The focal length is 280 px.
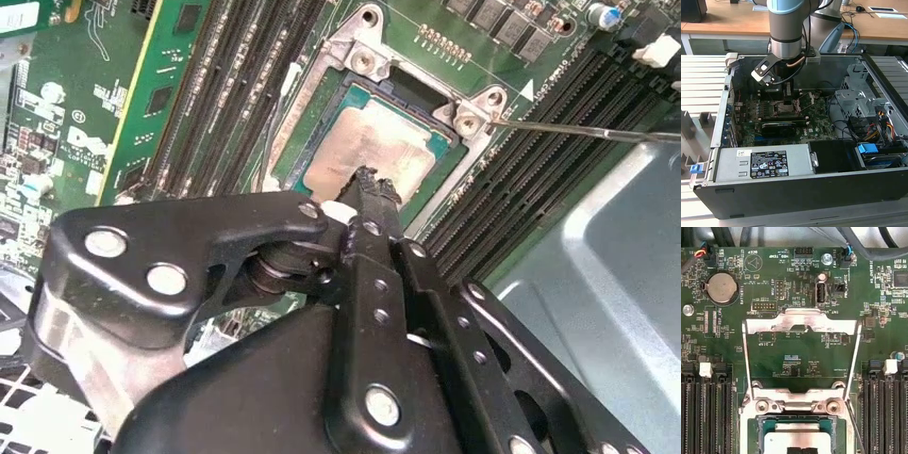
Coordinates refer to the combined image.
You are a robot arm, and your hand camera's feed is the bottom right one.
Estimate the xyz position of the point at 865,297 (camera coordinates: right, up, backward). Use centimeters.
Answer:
(4.8, 2.9, -19.2)

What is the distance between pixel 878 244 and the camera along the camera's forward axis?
0.21m

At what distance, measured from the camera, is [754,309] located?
0.19 meters

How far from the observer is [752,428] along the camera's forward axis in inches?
7.13

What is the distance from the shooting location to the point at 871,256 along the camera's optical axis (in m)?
0.18

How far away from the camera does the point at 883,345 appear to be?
7.48 inches

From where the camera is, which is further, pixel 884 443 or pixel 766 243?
pixel 766 243

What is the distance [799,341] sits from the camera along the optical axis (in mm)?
189

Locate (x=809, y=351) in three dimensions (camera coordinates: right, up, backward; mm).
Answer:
(10, -7, -188)

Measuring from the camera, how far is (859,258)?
19.5 cm

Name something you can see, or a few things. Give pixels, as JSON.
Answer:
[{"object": "cpu cover", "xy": [800, 326]}]

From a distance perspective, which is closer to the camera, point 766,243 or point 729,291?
point 729,291

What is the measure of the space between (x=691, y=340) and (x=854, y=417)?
0.12 meters

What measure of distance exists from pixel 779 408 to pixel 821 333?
5.7 cm

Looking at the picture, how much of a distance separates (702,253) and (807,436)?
0.431 feet

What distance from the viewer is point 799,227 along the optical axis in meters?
0.21

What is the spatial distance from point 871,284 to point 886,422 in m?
0.09
